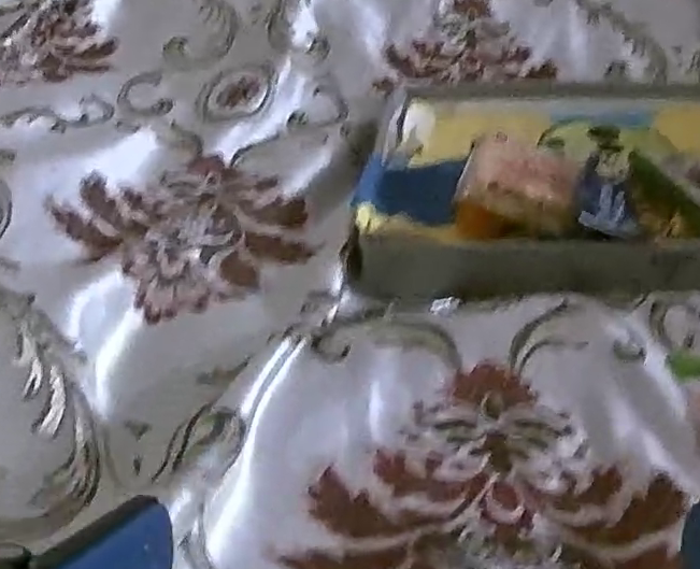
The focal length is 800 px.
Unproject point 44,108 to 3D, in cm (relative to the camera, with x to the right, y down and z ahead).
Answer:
(-22.3, -12.8, 54.0)

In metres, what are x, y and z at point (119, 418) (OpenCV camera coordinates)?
(-0.097, 0.055, 0.322)

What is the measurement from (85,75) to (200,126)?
12.2cm

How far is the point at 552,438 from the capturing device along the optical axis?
335 millimetres

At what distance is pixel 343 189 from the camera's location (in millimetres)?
531

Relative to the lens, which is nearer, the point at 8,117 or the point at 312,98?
the point at 8,117

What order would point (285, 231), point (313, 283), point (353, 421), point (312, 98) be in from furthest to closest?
point (312, 98) > point (285, 231) > point (313, 283) > point (353, 421)

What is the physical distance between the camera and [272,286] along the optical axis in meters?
0.434

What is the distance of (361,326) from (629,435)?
0.463ft

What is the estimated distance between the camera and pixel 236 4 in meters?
0.677

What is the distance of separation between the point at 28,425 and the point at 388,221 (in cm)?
22.3

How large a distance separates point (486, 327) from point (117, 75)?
0.397 metres

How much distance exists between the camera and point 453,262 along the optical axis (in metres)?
0.423

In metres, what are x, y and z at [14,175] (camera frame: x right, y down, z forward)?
(-0.199, -0.064, 0.440)

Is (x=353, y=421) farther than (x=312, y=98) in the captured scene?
No

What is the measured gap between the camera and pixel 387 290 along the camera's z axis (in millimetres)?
433

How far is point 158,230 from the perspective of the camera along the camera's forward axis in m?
0.434

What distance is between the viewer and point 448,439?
33.3 centimetres

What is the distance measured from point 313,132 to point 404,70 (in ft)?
0.400

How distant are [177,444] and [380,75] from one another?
42.4 cm

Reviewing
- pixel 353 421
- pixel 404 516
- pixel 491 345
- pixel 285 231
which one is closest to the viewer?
pixel 404 516

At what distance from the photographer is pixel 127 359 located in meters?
0.352

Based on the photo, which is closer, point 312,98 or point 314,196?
point 314,196
